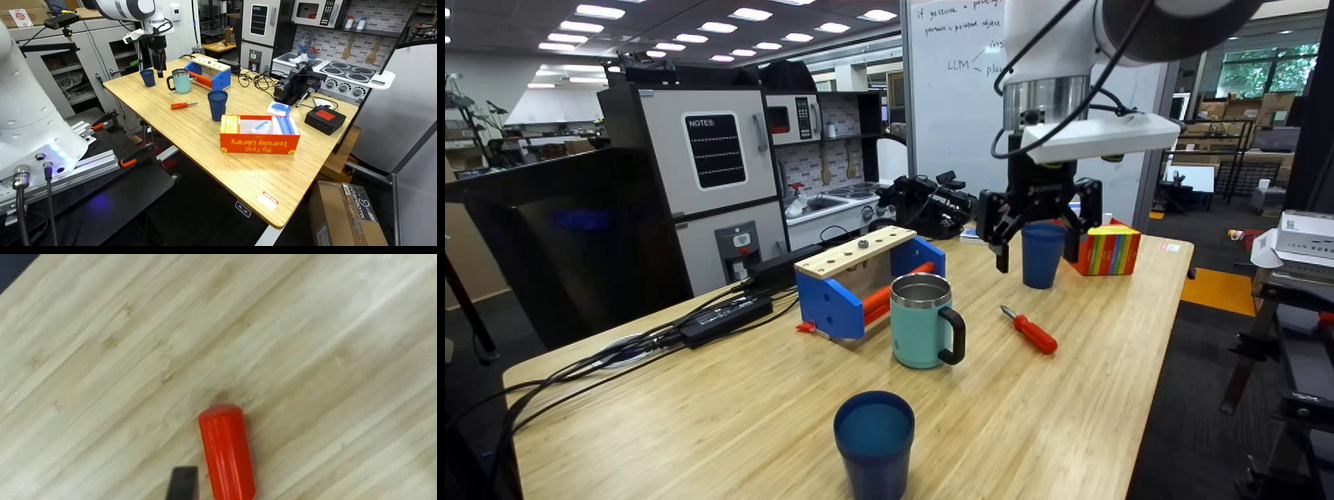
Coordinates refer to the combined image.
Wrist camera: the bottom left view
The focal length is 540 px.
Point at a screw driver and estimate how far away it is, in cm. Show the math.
Position in the image: (235, 489)
Opposite edges: (213, 492), (255, 485)
Size in pixels = sqrt((255 - 213)^2 + (492 - 485)^2) = 43 px
Physical size ≈ 2.6 cm
Depth = focal length * physical size / size in pixels = 540 * 2.6 / 43 = 32.7 cm
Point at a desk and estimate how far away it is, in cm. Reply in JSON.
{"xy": [402, 336], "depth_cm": 31.4}
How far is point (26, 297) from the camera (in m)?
0.315
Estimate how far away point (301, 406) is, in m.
0.328
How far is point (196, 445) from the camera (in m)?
0.338
